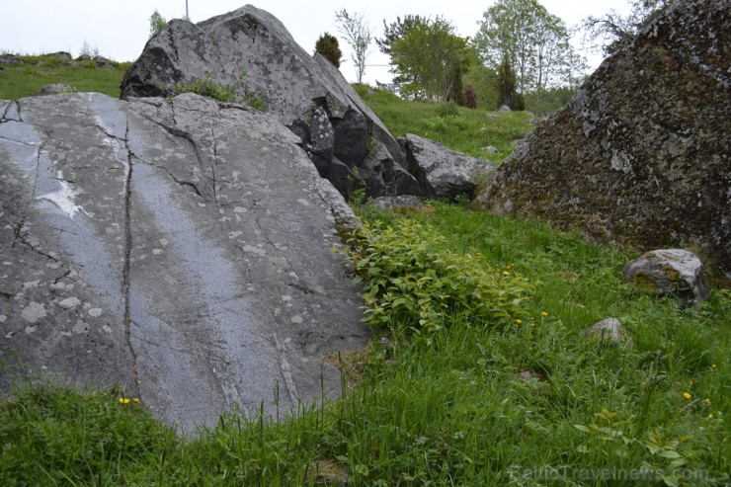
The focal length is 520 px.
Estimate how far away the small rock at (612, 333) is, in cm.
401.2
